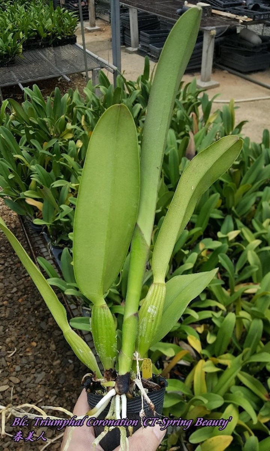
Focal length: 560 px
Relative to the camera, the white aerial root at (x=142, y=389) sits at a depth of 61.4 cm.
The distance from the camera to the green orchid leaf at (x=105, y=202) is 61.1 cm.
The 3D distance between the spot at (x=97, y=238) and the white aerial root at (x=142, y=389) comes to 17.2 cm.
